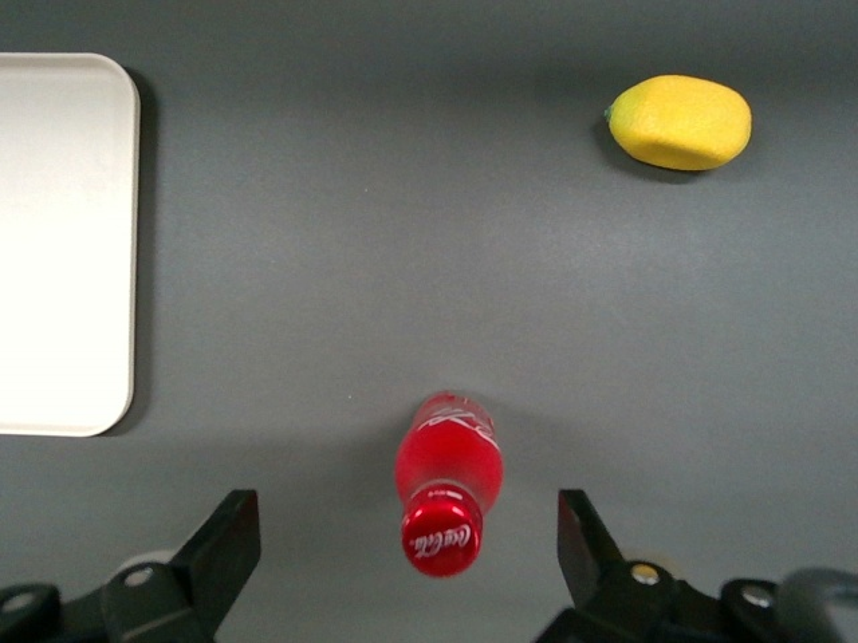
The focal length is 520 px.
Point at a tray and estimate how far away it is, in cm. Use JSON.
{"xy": [54, 240], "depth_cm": 36.5}
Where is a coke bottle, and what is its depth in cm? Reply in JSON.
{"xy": [448, 482], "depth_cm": 17.9}
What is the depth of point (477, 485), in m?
0.21
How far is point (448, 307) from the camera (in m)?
0.35
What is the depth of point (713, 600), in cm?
9.4
